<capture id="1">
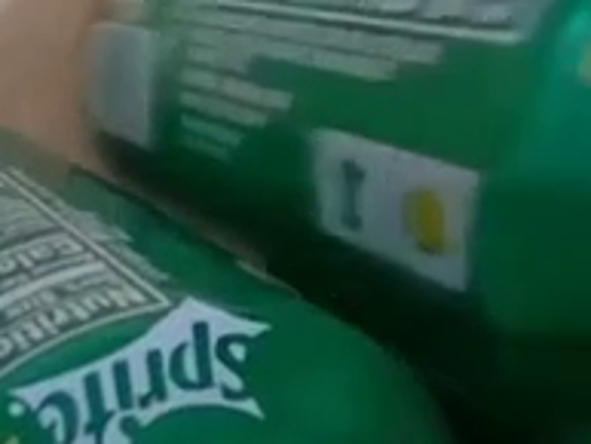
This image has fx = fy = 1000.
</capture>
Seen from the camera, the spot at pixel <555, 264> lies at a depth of 9.5 cm.
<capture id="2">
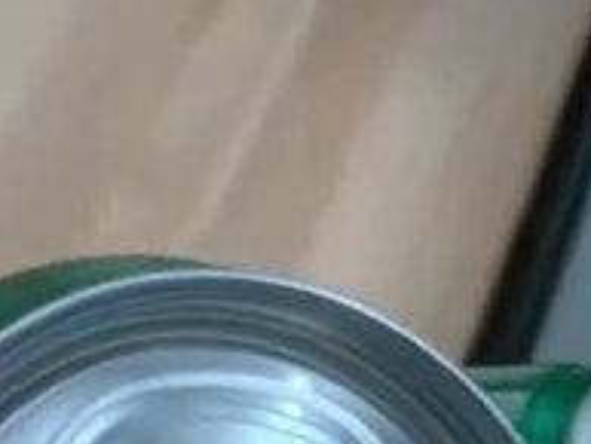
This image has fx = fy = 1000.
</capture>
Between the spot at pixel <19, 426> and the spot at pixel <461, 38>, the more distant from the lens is the spot at pixel <461, 38>.
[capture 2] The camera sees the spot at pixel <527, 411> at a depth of 36.5 cm.
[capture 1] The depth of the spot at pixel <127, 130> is 16.6 cm.
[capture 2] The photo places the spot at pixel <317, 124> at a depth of 47.2 cm.
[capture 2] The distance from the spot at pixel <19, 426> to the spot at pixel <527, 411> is 31.5 cm.
